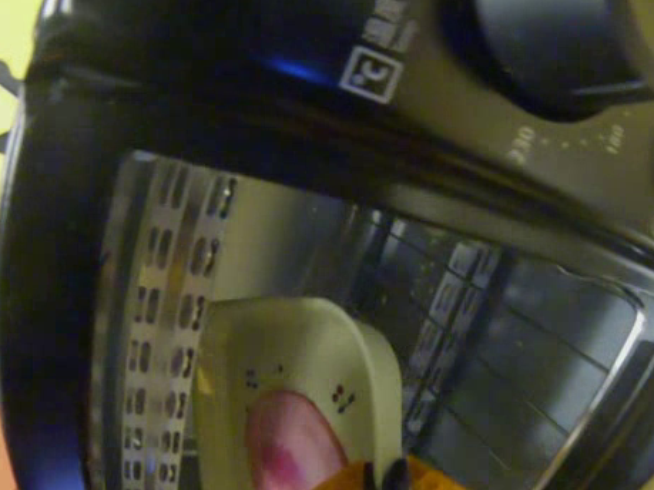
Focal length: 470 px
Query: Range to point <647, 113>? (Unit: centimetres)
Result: about 6.8 centimetres
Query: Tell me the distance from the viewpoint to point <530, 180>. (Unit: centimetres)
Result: about 6.5 centimetres
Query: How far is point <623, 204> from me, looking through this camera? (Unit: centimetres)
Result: about 7.4 centimetres
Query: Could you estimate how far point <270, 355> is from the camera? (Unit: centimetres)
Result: about 18.3 centimetres
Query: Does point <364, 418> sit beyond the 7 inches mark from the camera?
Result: no
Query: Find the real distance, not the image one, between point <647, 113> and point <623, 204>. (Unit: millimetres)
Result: about 21 millimetres
